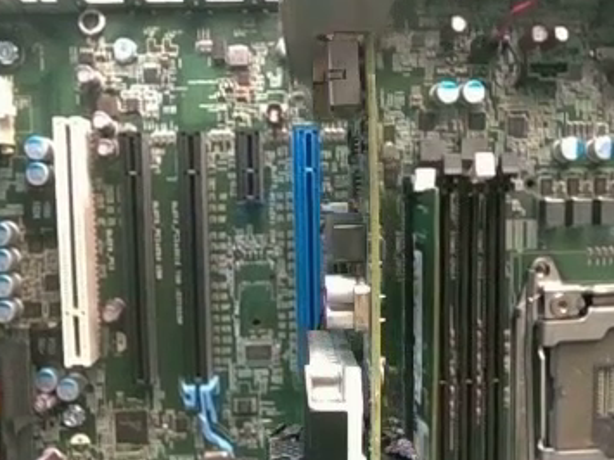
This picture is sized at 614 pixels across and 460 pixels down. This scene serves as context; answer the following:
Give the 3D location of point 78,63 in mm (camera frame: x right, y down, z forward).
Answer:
(-81, -59, 242)

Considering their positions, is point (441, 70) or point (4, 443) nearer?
point (4, 443)

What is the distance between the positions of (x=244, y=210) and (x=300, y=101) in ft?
0.144

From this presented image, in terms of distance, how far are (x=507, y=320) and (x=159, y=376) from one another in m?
0.131

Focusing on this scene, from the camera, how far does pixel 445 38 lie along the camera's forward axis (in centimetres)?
24.8

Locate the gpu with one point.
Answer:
(350, 396)

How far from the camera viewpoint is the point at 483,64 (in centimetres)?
24.9

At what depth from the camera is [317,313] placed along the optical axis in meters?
0.241

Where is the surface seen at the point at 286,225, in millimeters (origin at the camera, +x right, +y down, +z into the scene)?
(-7, -1, 249)

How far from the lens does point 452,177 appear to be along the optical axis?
0.770 ft

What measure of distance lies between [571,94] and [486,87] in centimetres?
3.2

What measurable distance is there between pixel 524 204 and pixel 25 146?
7.18 inches

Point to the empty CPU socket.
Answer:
(613, 389)

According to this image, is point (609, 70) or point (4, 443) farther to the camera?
point (609, 70)

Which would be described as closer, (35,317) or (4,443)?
(4,443)

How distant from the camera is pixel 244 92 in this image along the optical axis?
0.803ft

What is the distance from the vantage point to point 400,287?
0.251 metres

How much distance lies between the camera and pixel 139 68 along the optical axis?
24.4cm

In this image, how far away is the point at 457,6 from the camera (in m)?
0.246
